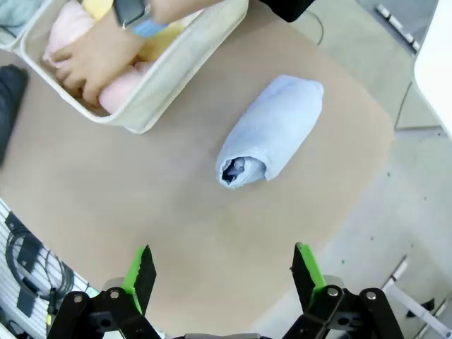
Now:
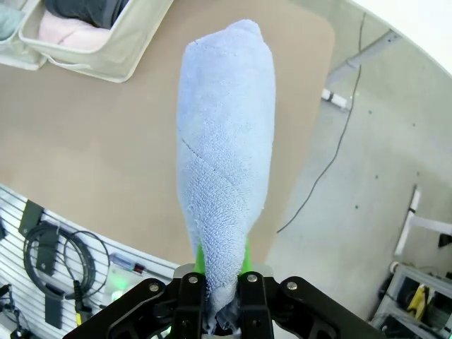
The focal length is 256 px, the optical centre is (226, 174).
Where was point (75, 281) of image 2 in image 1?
[52, 287]
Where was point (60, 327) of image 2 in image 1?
[30, 316]
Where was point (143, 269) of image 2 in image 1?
hidden
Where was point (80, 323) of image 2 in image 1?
[49, 323]
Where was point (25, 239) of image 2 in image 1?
[10, 232]
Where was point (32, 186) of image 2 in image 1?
[23, 206]
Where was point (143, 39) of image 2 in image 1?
[174, 91]
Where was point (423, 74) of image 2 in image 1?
out of view
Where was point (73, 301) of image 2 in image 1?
[46, 301]
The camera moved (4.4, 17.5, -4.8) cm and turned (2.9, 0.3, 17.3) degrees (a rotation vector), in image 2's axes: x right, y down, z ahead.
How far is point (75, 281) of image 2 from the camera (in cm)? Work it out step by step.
Match in image 1: (52, 287)
Lens distortion: too large to triangulate
Depth: about 55.9 cm
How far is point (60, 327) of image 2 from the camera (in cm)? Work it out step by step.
Match in image 1: (30, 316)
Lens distortion: too large to triangulate
Depth: about 56.3 cm
